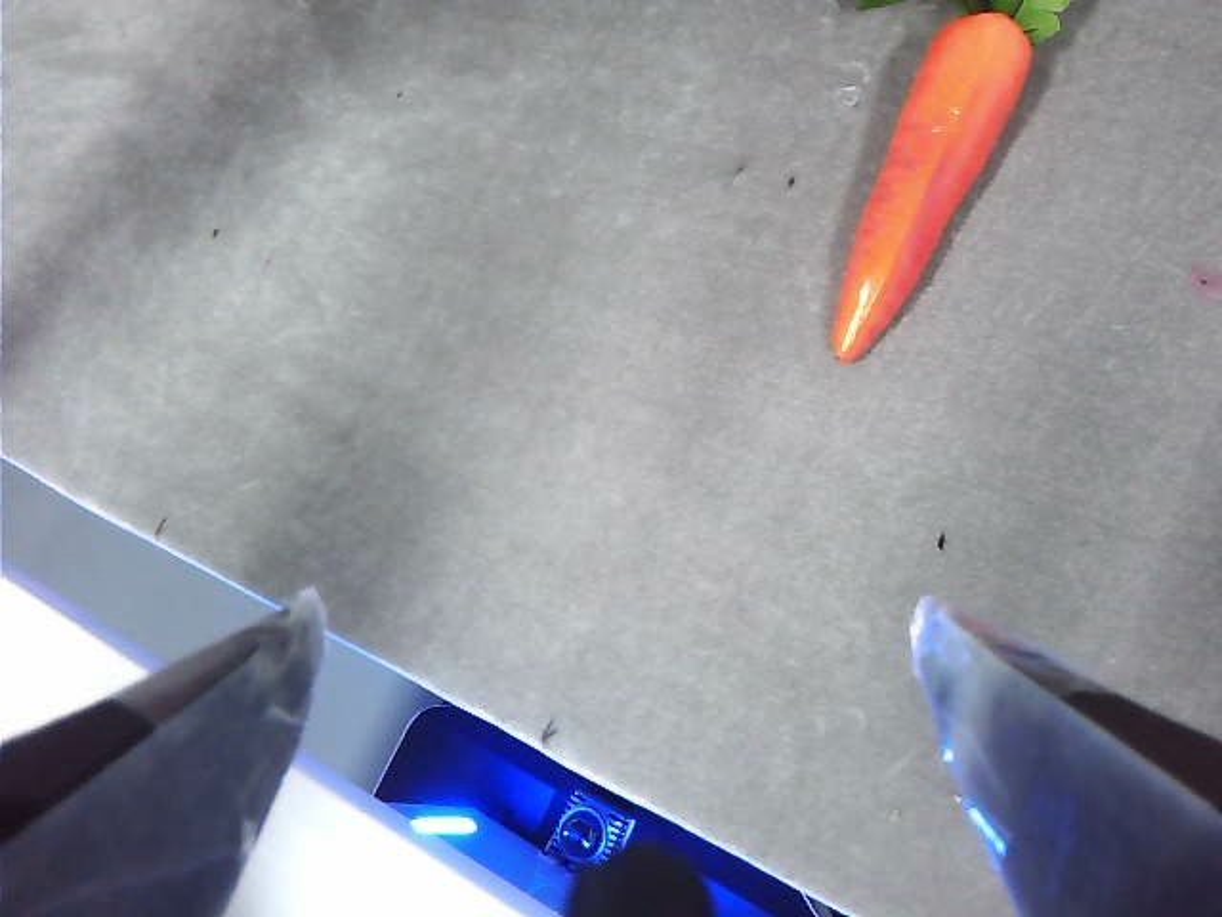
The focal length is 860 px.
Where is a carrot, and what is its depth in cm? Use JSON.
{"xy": [930, 174], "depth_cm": 32.2}
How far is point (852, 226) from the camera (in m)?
0.356
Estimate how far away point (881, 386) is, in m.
0.334
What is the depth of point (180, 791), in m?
0.094
